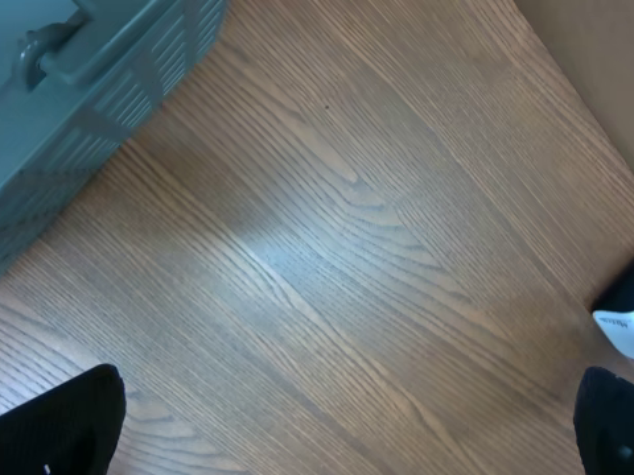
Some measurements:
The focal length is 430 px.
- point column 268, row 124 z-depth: 39.7cm.
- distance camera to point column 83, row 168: 29.8cm.
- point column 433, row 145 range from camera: 43.4cm.
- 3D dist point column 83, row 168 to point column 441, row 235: 32.7cm.
